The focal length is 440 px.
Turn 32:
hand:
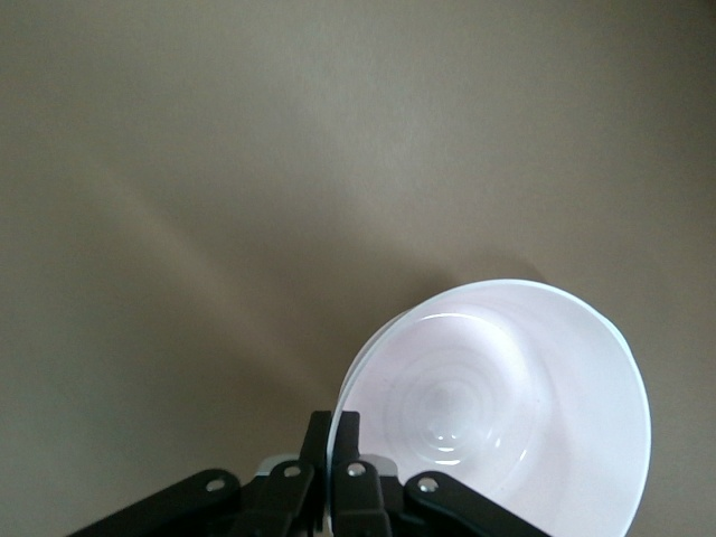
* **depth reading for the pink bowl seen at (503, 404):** 19.2 cm
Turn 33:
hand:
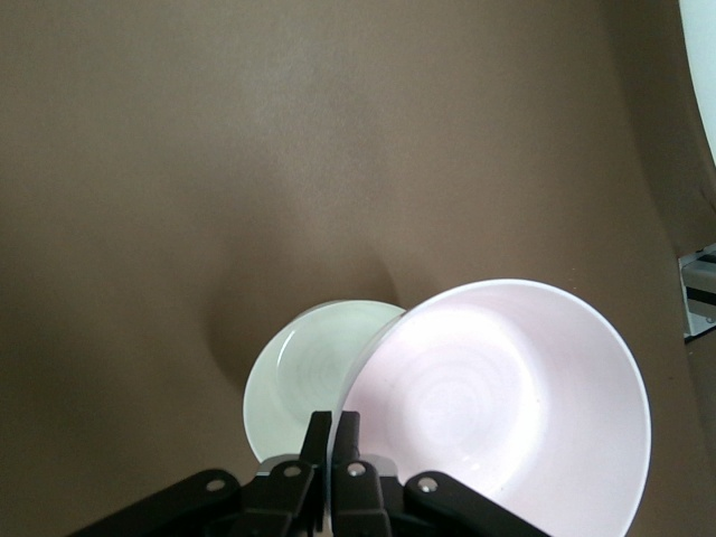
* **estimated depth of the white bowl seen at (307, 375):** 24.6 cm
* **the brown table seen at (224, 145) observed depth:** 24.1 cm
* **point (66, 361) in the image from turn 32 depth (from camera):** 32.5 cm
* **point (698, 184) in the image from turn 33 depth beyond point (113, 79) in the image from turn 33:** 7.9 cm
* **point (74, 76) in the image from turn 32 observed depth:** 28.8 cm
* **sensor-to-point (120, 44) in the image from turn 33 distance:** 22.1 cm
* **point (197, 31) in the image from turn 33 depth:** 22.7 cm
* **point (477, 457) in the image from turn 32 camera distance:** 19.1 cm
